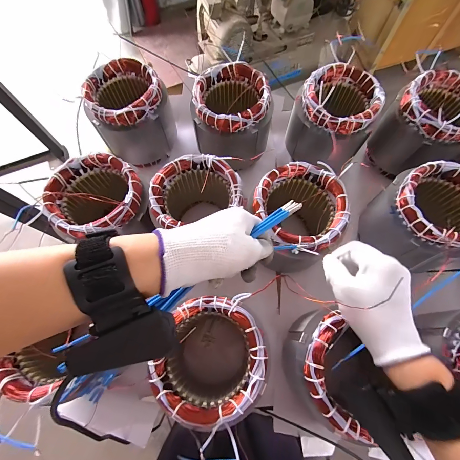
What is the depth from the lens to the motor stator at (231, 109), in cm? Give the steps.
Edges: (236, 61), (236, 170)
True size parallel to the image plane ≈ 22.1 cm
Size in the image = 170 - 61 = 109 px
Focal length ≈ 250 px
Distance = focal length · true size / size in the image = 250 · 22.1 / 109 = 50.7 cm
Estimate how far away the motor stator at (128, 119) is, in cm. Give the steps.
Edges: (102, 65), (165, 158)
True size parallel to the image plane ≈ 23.4 cm
Size in the image = √((165 - 102)² + (158 - 65)²) = 112 px
Distance = focal length · true size / size in the image = 250 · 23.4 / 112 = 52.2 cm
